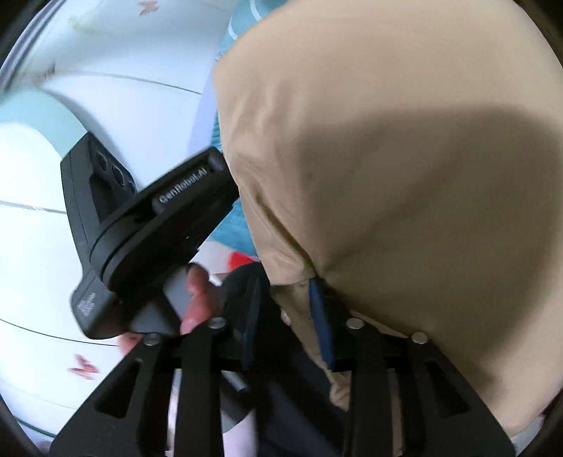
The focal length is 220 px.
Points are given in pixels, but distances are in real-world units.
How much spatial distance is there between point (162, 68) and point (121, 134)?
0.232 m

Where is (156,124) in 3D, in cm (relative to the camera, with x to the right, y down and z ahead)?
(-34.0, -28.8, 47.2)

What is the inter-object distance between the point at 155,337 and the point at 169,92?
0.654 m

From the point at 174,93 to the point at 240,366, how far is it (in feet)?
2.200

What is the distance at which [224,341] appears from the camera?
0.206 feet

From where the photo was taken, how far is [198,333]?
0.198ft

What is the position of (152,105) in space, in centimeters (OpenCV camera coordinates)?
(-35.5, -34.4, 45.3)

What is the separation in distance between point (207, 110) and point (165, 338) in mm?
634

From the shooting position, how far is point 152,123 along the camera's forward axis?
0.466m

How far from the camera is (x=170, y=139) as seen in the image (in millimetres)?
505

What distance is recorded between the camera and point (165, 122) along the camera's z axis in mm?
486

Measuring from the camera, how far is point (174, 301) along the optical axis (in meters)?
0.112

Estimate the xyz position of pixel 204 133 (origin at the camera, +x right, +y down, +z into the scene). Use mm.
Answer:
(-216, -273, 545)

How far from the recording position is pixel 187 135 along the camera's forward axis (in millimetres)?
529

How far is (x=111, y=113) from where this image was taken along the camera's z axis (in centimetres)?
38.6

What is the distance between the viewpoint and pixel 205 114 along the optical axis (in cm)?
53.5
